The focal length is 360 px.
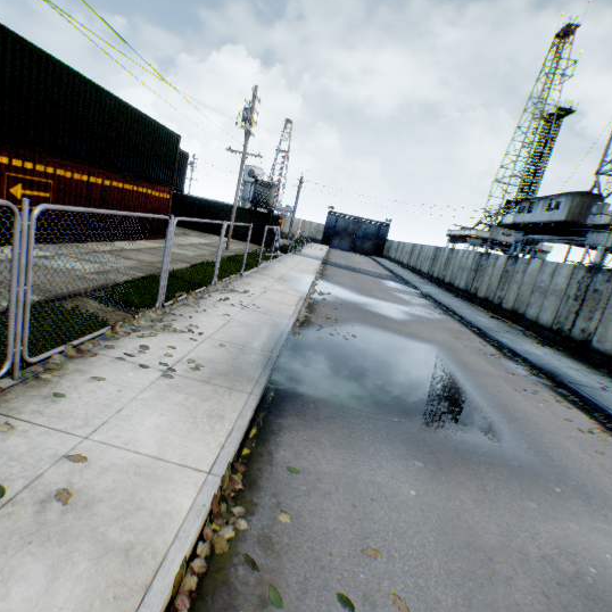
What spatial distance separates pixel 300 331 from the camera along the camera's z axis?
32.8ft

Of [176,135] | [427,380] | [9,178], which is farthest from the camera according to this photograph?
[176,135]

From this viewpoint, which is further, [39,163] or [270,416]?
[39,163]

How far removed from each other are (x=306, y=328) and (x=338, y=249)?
185 ft

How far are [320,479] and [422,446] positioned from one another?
205 cm

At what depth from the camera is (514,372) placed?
10990 mm

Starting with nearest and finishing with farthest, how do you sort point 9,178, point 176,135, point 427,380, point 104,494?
point 104,494 → point 427,380 → point 9,178 → point 176,135

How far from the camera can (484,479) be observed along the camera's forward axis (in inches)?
202

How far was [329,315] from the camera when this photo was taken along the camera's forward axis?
41.6 ft

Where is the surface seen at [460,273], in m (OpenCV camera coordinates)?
(11.73, -2.50, 28.58)

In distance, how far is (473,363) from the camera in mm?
10925

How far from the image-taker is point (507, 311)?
20.2 meters

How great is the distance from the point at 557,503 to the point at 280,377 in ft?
14.4

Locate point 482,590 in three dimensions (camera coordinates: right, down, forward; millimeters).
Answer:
(1577, 2559, 3377)

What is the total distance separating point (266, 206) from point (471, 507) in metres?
40.2

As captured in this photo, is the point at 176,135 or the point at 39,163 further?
the point at 176,135

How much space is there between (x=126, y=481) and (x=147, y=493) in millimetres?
240

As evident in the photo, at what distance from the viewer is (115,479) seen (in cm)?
327

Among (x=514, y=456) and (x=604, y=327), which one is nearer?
(x=514, y=456)

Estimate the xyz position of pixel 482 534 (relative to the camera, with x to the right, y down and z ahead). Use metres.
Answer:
(1.91, 2.48, 4.09)

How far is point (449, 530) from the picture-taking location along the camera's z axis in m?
4.01

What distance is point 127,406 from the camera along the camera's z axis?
4.39 meters

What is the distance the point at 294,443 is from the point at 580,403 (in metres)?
8.41
